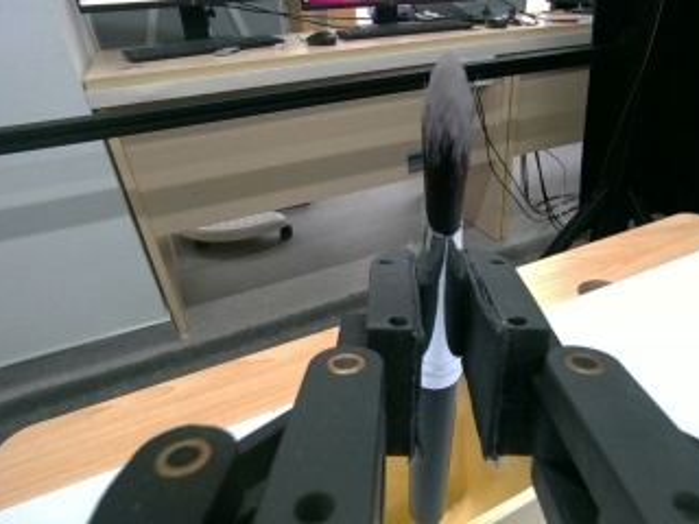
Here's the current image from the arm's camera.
1. How far from the camera would you say the spot at <693, 302> is?
approximately 1.4ft
2. Does the camera see the brush at <442, 219> at a greater distance than the spot at <400, 193>? (yes/no)
no
3. If I'm looking through this camera, how far away is the spot at <499, 33>?
approximately 4.6ft
